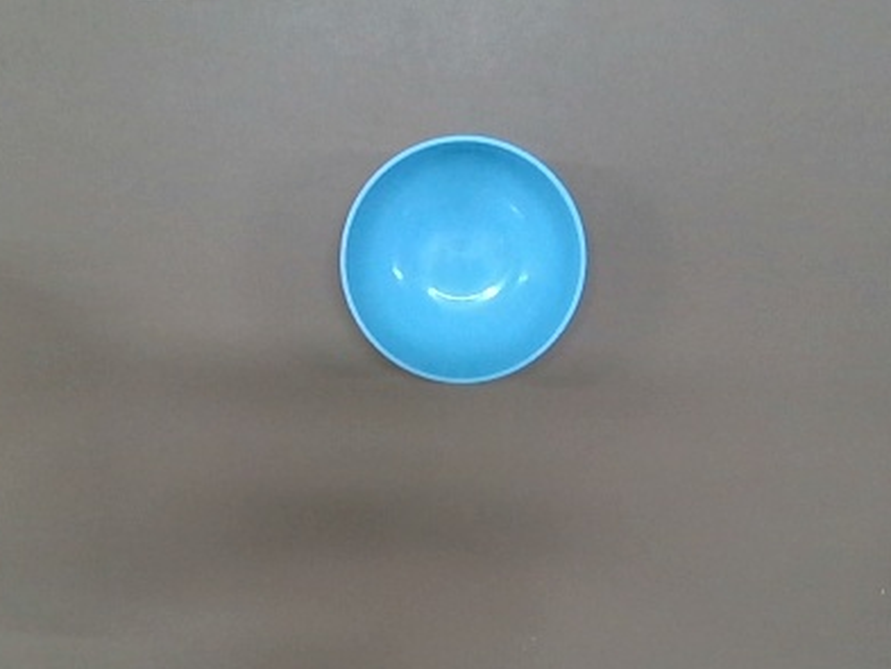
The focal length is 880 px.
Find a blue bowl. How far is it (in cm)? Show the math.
Position in the image: (463, 248)
Edges: (341, 259), (586, 259)
Size in pixels = 586 - 341 = 245 px
Real size ≈ 13.5 cm
Distance = focal length * real size / size in pixels = 880 * 13.5 / 245 = 48.5 cm
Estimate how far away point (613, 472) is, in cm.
56.9
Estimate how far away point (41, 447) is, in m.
0.572
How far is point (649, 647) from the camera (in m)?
0.602
